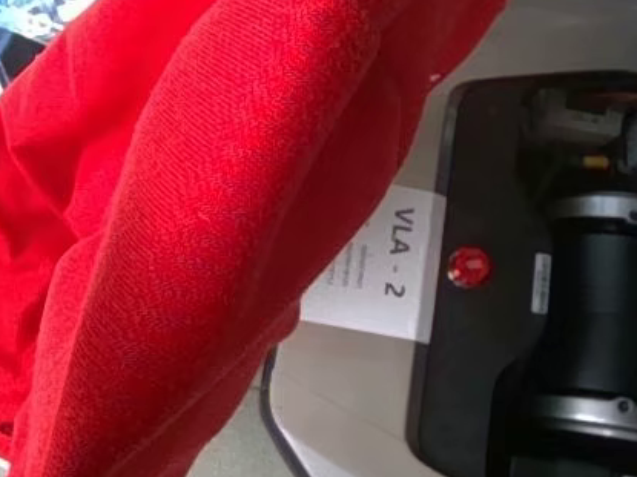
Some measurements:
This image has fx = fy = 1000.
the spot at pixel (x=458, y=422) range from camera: 67.7 cm
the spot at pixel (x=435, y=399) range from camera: 67.5 cm
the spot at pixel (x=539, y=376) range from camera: 75.5 cm
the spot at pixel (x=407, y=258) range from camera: 68.4 cm
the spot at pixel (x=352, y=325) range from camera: 66.8 cm
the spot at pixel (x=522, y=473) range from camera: 71.2 cm
